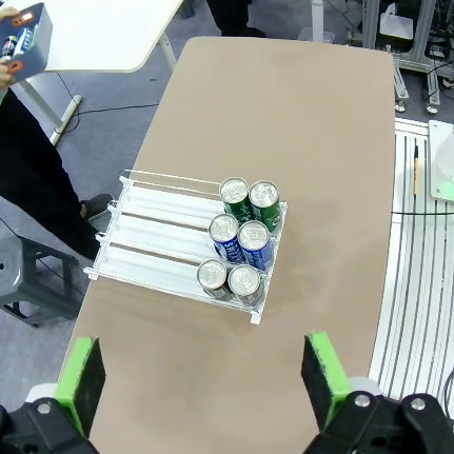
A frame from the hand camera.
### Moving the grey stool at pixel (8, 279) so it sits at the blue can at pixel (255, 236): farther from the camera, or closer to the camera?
closer

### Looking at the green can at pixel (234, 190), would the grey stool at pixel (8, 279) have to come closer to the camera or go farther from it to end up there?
closer

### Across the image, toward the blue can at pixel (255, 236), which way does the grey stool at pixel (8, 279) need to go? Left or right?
right

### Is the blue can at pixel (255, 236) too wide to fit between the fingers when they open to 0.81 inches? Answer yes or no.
yes

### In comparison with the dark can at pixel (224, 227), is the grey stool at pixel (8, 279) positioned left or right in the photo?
left

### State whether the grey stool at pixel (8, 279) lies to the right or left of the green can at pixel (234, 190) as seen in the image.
left

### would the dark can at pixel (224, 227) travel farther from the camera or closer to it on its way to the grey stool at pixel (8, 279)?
farther

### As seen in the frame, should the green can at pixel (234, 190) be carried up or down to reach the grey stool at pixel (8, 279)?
down

